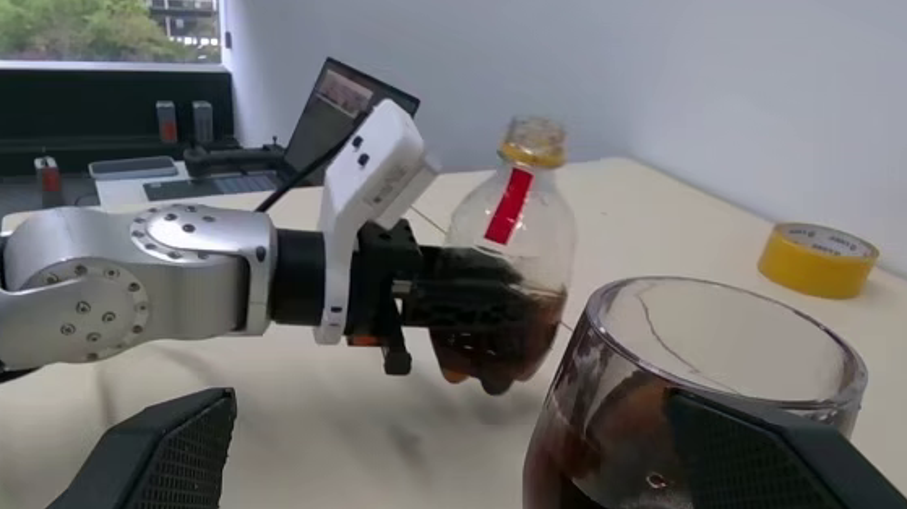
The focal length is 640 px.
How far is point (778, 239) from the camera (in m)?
0.615
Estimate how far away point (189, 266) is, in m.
0.283
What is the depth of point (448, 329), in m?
0.351
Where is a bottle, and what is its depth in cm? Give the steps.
Location: (510, 242)
Opposite edges: (473, 376), (549, 120)
Span in the image = sqrt((549 - 473)^2 + (376 - 120)^2) = 267 px
Real span ≈ 14.5 cm
Distance = focal length * real span / span in the image = 640 * 14.5 / 267 = 34.8 cm
